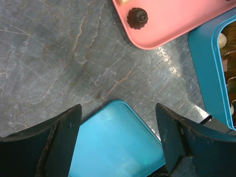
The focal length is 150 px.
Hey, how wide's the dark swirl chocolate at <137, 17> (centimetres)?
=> The dark swirl chocolate at <137, 17>: about 2.9 centimetres.
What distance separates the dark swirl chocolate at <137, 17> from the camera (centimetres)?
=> Its depth is about 19.5 centimetres.
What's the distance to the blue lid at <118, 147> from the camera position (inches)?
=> The depth is 11.2 inches.
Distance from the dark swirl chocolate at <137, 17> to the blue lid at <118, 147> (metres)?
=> About 0.232 metres apart.
